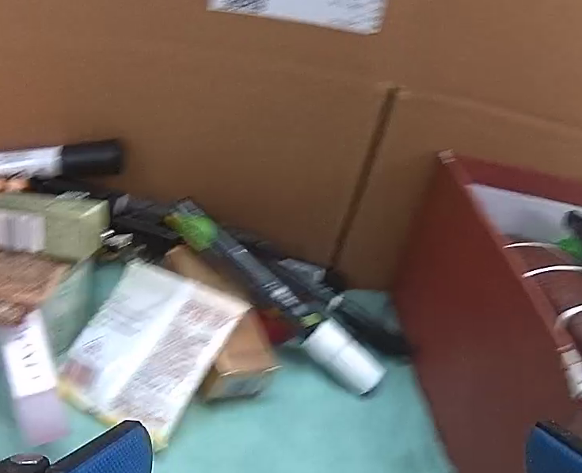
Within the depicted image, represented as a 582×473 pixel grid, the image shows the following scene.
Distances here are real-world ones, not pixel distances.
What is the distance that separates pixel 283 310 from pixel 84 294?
0.10m

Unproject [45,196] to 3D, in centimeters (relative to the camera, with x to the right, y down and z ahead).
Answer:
(-11.6, -2.0, 26.1)

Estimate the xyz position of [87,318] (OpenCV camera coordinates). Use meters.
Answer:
(-0.102, 0.039, 0.280)

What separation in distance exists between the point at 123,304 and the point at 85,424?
0.06 meters

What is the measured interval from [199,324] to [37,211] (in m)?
0.09

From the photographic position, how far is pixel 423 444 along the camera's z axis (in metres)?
0.27

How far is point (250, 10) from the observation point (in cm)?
26.1

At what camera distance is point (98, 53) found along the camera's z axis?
0.27 meters

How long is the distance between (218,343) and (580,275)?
0.17 m

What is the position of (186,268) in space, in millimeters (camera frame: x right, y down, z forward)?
(-52, 15, 291)

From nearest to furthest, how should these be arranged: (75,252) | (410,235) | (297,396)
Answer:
(75,252)
(297,396)
(410,235)

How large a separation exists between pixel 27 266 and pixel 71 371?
0.05m

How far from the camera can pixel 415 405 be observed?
0.952ft

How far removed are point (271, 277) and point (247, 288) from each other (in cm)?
1.4

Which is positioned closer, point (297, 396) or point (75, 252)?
point (75, 252)

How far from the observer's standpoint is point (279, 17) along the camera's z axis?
0.27m

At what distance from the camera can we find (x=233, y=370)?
9.99 inches

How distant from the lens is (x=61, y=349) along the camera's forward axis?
0.26 m

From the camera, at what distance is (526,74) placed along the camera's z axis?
0.958 feet

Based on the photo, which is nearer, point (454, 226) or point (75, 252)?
point (75, 252)

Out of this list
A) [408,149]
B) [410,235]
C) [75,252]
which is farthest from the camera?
[410,235]

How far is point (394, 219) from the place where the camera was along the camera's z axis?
34.0cm
